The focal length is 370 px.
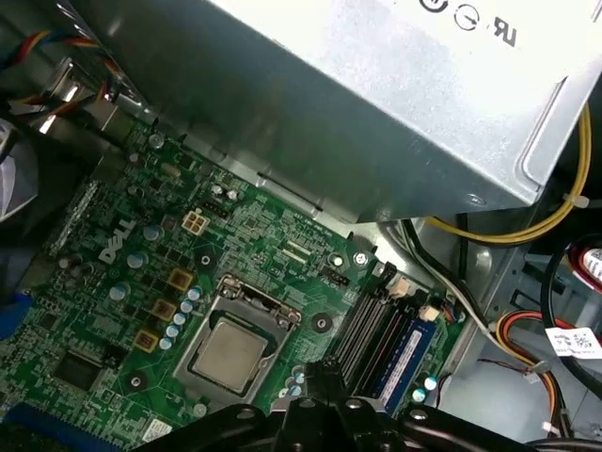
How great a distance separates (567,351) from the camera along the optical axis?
0.538ft

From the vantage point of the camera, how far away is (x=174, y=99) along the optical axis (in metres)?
0.161

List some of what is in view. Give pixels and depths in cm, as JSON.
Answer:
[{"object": "green motherboard", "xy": [114, 283], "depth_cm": 20.1}]

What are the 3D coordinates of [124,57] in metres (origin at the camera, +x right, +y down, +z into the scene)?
(-0.067, -0.066, 0.140)

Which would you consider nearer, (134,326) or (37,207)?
(37,207)

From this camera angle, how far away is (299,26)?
7.3cm

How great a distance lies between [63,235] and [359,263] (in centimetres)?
16.4

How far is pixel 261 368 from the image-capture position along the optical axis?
0.206 m

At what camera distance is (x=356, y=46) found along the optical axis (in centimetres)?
7.4

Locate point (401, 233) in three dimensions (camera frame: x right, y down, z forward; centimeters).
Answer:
(5.9, 0.1, 21.8)

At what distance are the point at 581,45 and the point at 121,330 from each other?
0.725ft

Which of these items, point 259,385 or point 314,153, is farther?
point 259,385

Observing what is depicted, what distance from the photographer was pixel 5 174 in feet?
0.432

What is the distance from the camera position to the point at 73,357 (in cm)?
19.5

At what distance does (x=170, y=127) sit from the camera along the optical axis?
21.1 cm

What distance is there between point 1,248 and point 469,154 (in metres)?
0.166

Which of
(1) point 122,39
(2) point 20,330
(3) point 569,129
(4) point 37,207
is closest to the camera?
(3) point 569,129
